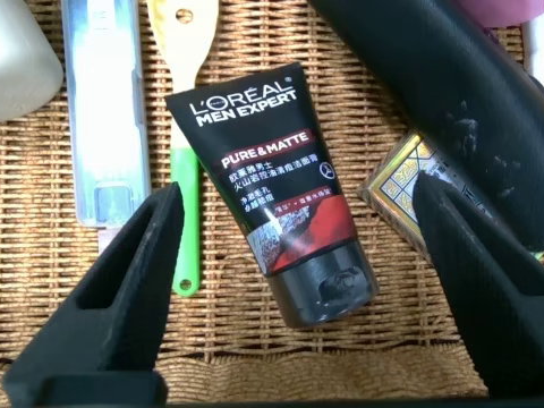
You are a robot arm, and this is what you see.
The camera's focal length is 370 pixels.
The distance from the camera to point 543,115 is 0.156 metres.
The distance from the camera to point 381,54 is 0.178 metres.
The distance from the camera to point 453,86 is 0.164 metres.
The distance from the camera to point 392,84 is 0.183 metres.
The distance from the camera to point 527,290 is 0.085 metres.
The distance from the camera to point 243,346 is 0.201 metres.
